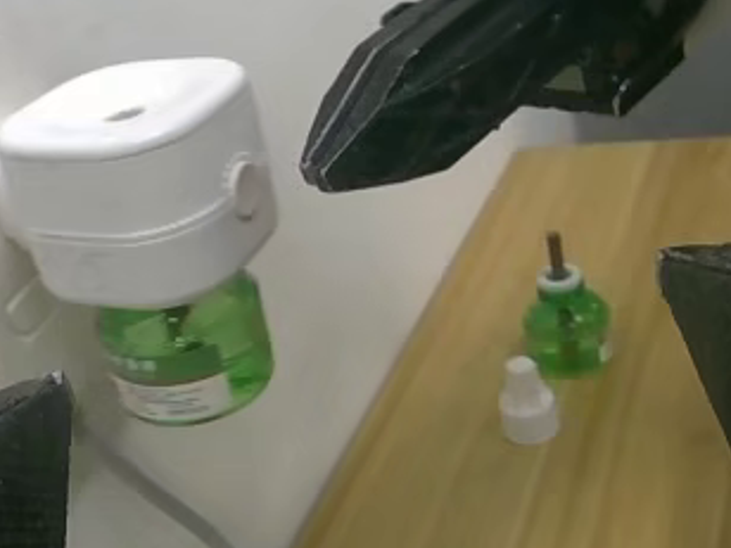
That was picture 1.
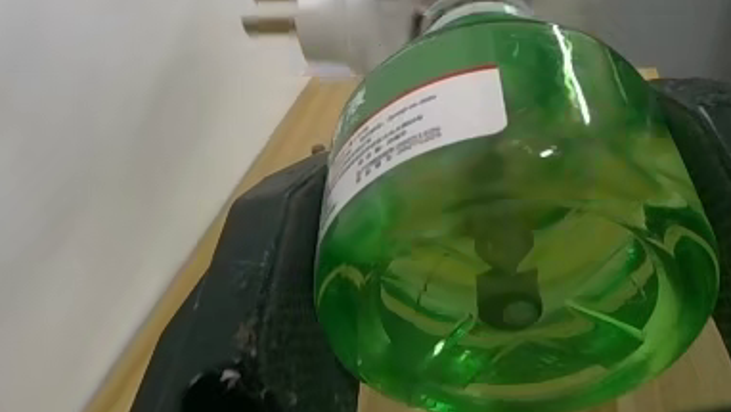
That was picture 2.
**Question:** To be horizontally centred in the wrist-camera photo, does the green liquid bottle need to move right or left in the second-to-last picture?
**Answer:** Right.

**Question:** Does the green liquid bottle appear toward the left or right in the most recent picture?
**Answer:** Right.

